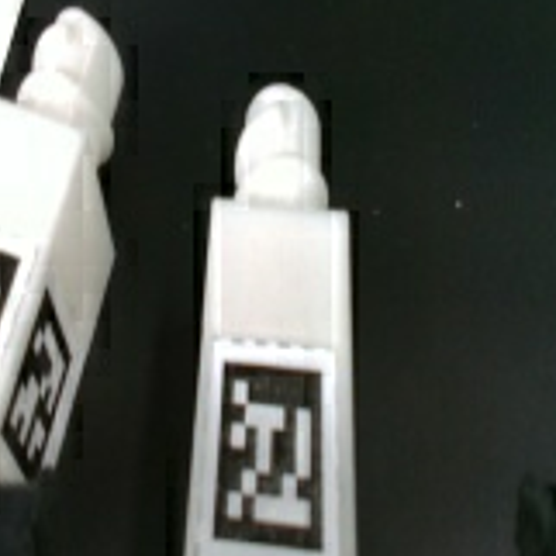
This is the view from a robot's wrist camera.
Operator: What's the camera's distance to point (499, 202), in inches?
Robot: 6.2 inches
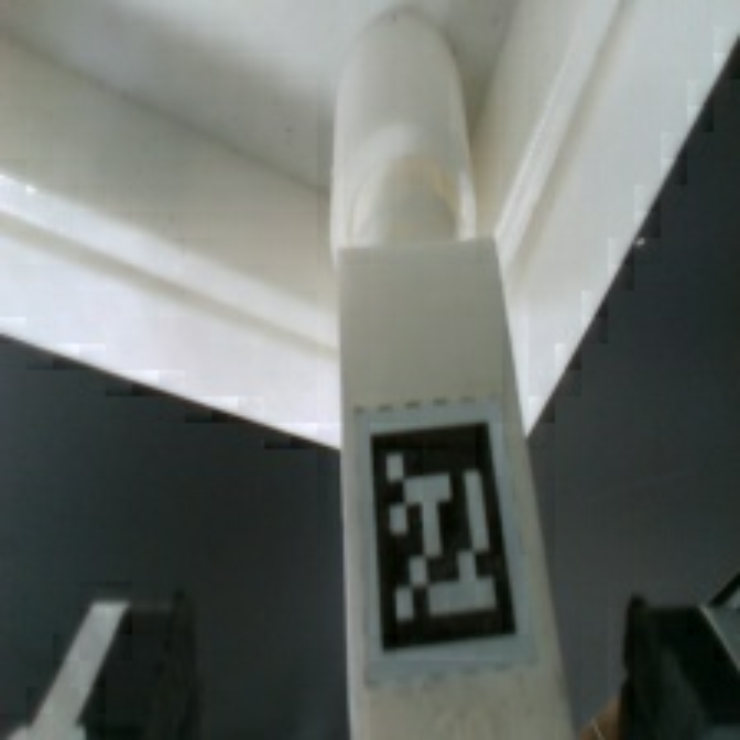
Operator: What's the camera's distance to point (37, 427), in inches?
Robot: 7.5 inches
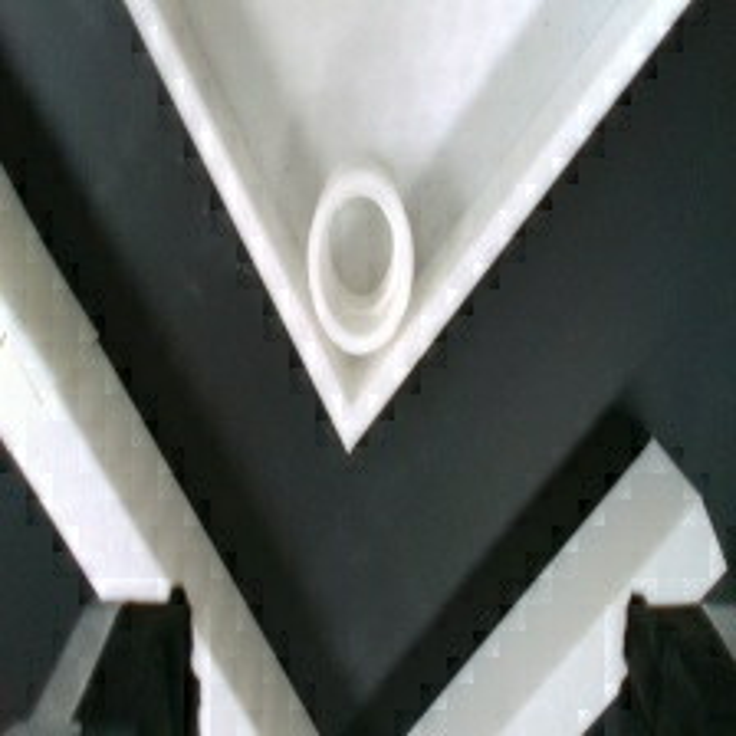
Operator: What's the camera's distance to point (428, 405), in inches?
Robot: 7.7 inches
